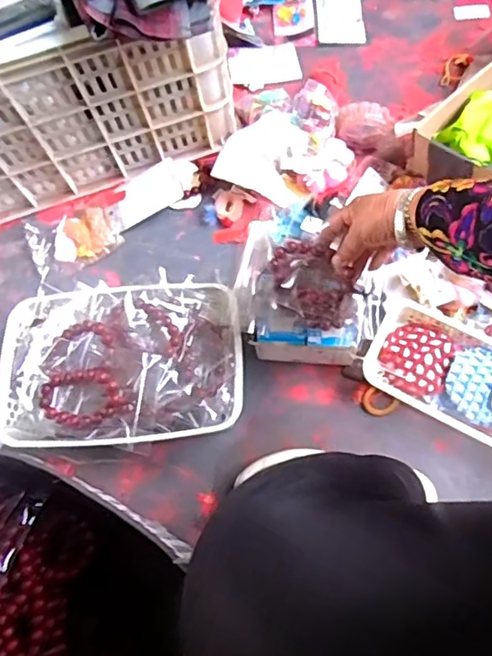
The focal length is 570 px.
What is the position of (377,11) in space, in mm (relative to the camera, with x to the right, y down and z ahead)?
(255, -616, 1036)

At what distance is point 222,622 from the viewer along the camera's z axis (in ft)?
1.05

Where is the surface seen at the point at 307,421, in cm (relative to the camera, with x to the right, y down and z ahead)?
(8.5, 12.5, 78.0)

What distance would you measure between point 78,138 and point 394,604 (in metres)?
0.73

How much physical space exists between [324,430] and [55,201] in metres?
0.56

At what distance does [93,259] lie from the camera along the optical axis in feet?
2.89

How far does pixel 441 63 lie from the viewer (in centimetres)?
97.1

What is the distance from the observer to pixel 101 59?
70.6 cm

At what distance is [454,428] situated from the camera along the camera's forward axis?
2.330 feet

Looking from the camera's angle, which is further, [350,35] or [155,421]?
[350,35]

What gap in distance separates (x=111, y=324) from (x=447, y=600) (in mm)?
494

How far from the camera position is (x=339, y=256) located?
23.23 inches

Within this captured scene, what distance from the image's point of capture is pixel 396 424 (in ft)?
2.45

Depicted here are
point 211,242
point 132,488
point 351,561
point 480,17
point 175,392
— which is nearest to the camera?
point 351,561

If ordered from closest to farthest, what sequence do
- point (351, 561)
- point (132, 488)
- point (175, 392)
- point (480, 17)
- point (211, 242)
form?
point (351, 561) < point (175, 392) < point (132, 488) < point (211, 242) < point (480, 17)

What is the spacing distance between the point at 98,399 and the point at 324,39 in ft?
2.52

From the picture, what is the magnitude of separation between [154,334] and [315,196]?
0.34 metres

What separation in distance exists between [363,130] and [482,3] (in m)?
0.42

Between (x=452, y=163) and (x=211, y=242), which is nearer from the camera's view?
(x=452, y=163)

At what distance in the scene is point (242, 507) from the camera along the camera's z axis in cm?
34.5

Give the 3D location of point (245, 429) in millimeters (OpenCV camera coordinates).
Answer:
(1, 135, 787)

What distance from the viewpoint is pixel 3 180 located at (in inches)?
33.88
